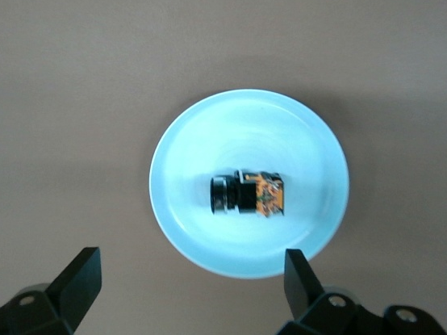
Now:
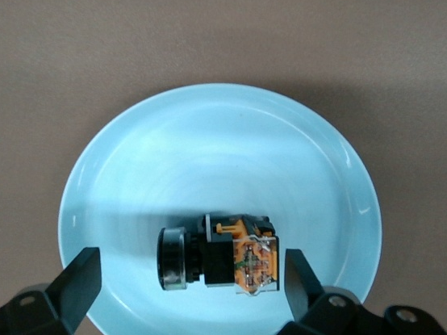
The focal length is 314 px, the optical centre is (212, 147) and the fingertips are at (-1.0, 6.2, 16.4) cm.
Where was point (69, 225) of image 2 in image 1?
[155, 177]
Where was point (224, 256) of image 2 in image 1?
[250, 192]
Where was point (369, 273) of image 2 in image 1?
[340, 206]
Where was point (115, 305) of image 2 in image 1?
[181, 231]
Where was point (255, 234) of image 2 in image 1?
[269, 179]
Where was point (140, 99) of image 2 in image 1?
[201, 98]
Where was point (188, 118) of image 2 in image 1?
[229, 110]
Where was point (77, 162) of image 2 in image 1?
[162, 137]
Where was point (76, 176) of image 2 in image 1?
[161, 146]
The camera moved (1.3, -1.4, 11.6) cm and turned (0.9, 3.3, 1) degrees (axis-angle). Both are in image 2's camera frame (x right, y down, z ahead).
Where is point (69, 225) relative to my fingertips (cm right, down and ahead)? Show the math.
Match in image 1: (155, 177)
Lens distortion: small
With the camera's turn undone = (155, 177) rotated by (-0.9, -3.3, -1) degrees = (137, 184)
Shift in x = 137 - 69 = 68 px
Pixels from centre = 137 - 212 = -75 px
Depth = (focal length * move right - pixels from centre * move ahead) / shift = (314 * 1.3 - (-75) * 11.6) / 68 = (408.2 - (-870)) / 68 = 1278.2 / 68 = 18.8 cm
Right of the camera = (x - centre x) * depth / focal length = (69 - 212) * 18.8 / 314 = -8.6 cm
Down from the camera = (y - centre y) * depth / focal length = (225 - 147) * 18.8 / 314 = 4.7 cm
Offset = (right, down, depth) - fingertips = (-8.6, 4.7, 18.8) - (-1.0, 6.2, 16.4) = (-7.6, -1.5, 2.4) cm
Between the fingers? no
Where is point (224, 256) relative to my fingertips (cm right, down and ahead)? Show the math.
Match in image 1: (250, 192)
Lens distortion: small
With the camera's turn undone = (250, 192) rotated by (-0.9, -3.3, -1) degrees = (233, 196)
Shift in y = 196 - 256 = -60 px
Pixels from centre = 196 - 147 = 49 px
Depth = (focal length * move down - pixels from centre * move ahead) / shift = (314 * (-1.4) - 49 * 11.6) / (-60) = (-439.6 - 568.4) / (-60) = -1008 / (-60) = 16.8 cm
Right of the camera = (x - centre x) * depth / focal length = (224 - 212) * 16.8 / 314 = 0.6 cm
Down from the camera = (y - centre y) * depth / focal length = (256 - 147) * 16.8 / 314 = 5.8 cm
Offset = (right, down, depth) - fingertips = (0.6, 5.8, 16.8) - (-1.0, 6.2, 16.4) = (1.6, -0.4, 0.4) cm
Between the fingers? yes
